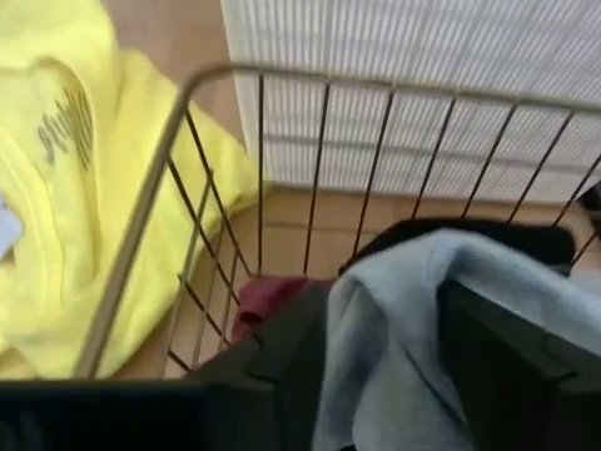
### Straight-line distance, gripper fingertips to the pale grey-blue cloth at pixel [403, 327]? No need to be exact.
1 cm in a straight line.

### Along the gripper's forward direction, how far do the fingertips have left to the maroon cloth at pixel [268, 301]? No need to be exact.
Around 9 cm forward.

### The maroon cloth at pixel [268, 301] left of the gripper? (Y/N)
Y

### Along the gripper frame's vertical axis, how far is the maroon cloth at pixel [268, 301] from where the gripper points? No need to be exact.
Go 5 cm down.

